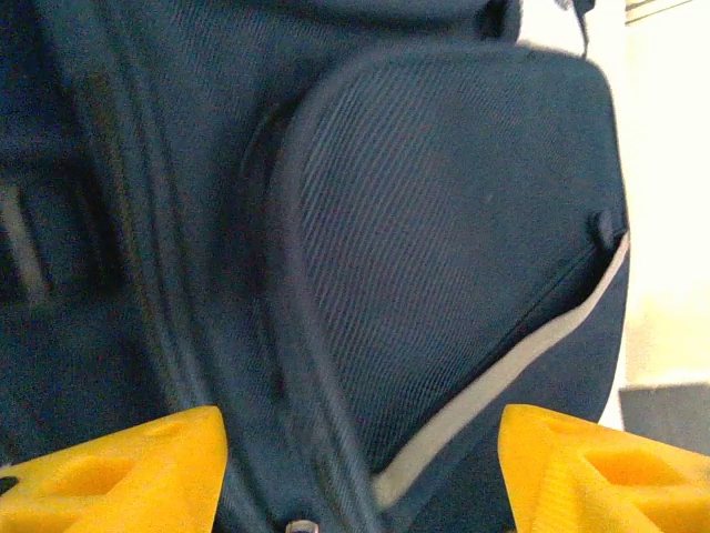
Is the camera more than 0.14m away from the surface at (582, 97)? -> Yes
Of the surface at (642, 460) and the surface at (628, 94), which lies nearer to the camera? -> The surface at (642, 460)
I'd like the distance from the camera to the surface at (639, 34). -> ~0.616m
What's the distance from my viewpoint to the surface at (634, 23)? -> ~0.618m
